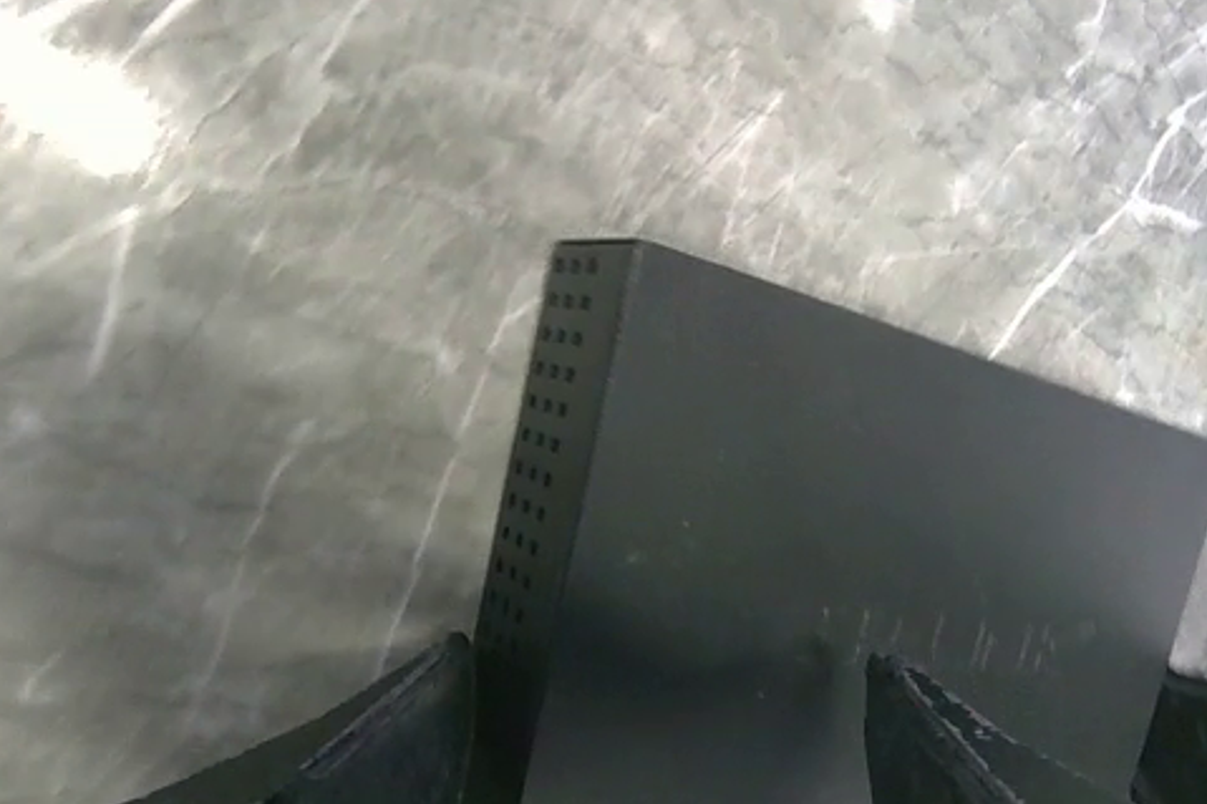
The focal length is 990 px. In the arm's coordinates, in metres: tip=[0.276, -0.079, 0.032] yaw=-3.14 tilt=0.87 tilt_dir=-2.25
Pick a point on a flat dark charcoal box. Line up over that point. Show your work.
Flat dark charcoal box: at (840, 621)
Going straight down, the gripper lands at: (670, 670)
Offset right in the picture ≈ 0.031 m
Offset up in the picture ≈ 0.003 m
Picture right, in the arm's axes = (cos(yaw), sin(yaw)) = (cos(-3.14), sin(-3.14)) = (-1.000, -0.002)
Picture up, in the arm's axes = (-sin(yaw), cos(yaw)) = (0.002, -1.000)
Move = offset right × picture right + offset up × picture up = 0.031 × (-1.000, -0.002) + 0.003 × (0.002, -1.000) = (-0.031, -0.003) m
New position = tip + move = (0.276, -0.079) + (-0.031, -0.003) = (0.245, -0.082) m
Length of the move = √((-0.031)² + (-0.003)²) = 0.031 m
Lined up before the move (within 0.02 m)? 0.031 ≥ 0.02, so no
